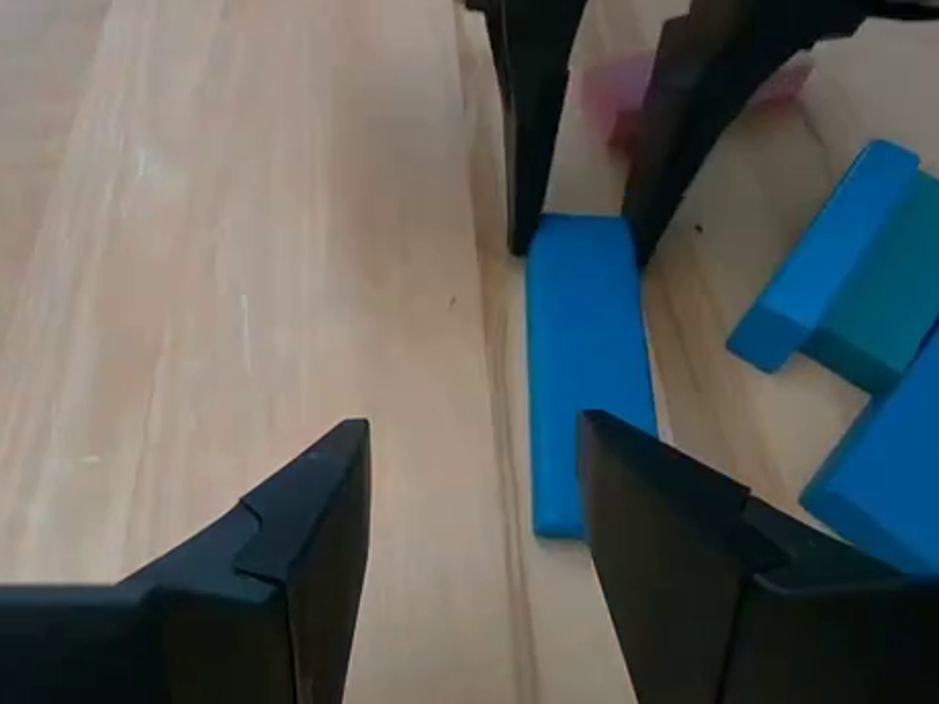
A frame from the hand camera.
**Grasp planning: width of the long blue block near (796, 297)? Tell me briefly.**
In reality, the long blue block near (796, 297) is 1.6 centimetres wide.

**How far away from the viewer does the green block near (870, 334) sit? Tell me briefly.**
The estimated depth of the green block near (870, 334) from the camera is 17.1 centimetres.

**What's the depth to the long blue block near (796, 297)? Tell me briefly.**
The camera is separated from the long blue block near (796, 297) by 16.9 centimetres.

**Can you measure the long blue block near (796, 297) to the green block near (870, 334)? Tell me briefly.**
The long blue block near (796, 297) and the green block near (870, 334) are 2.3 centimetres apart.

